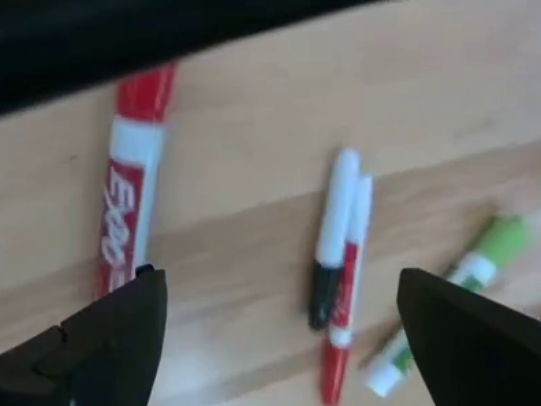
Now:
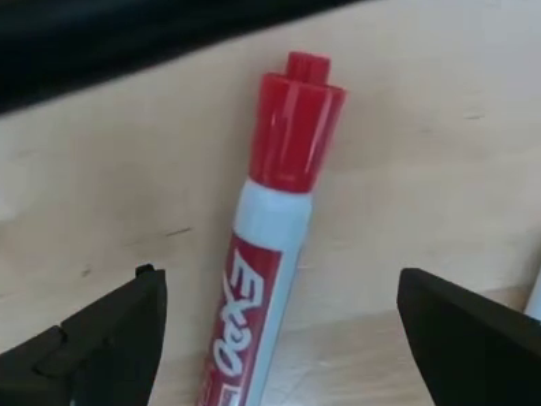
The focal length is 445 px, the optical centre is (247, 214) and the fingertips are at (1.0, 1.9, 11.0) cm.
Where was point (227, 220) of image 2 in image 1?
[103, 149]
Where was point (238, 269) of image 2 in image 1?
[114, 184]
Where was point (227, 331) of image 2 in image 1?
[111, 230]
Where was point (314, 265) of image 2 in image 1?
[172, 182]
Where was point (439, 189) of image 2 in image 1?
[253, 121]
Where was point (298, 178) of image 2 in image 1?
[151, 114]
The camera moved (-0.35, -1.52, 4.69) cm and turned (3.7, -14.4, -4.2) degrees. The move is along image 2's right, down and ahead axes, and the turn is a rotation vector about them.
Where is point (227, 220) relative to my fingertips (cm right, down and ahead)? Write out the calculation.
Match in image 1: (103, 149)
Lens distortion: small
Corrected for the turn = (103, 149) rotated by (-3.7, 14.4, 4.2) degrees = (224, 175)
Parallax in y = 175 - 220 = -45 px
Pixels from centre = 175 - 214 = -39 px
Depth = (focal length * move down - pixels from centre * move ahead) / parallax = (445 * (-1.52) - (-39) * 4.69) / (-45) = (-676.4 - (-182.91)) / (-45) = -493.49 / (-45) = 11.0 cm
Right of the camera = (x - centre x) * depth / focal length = (227 - 247) * 11.0 / 445 = -0.5 cm
Down from the camera = (y - centre y) * depth / focal length = (220 - 214) * 11.0 / 445 = 0.1 cm
Offset = (right, down, depth) - fingertips = (-0.5, 0.1, 11.0) - (1.0, 1.9, 11.0) = (-1.5, -1.8, 0.0) cm
Would closing now pinch that exact spot? maybe
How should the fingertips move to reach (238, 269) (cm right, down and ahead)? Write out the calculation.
Match in image 1: (114, 184)
Lens distortion: small
Corrected for the turn = (114, 184) rotated by (-3.7, 14.4, 4.2) degrees = (231, 208)
Parallax in y = 208 - 269 = -61 px
Pixels from centre = 208 - 214 = -6 px
Depth = (focal length * move down - pixels from centre * move ahead) / parallax = (445 * (-1.52) - (-6) * 4.69) / (-61) = (-676.4 - (-28.14)) / (-61) = -648.26 / (-61) = 10.6 cm
Right of the camera = (x - centre x) * depth / focal length = (238 - 247) * 10.6 / 445 = -0.2 cm
Down from the camera = (y - centre y) * depth / focal length = (269 - 214) * 10.6 / 445 = 1.3 cm
Offset = (right, down, depth) - fingertips = (-0.2, 1.3, 10.6) - (1.0, 1.9, 11.0) = (-1.2, -0.6, -0.4) cm
Would closing now pinch that exact spot? yes
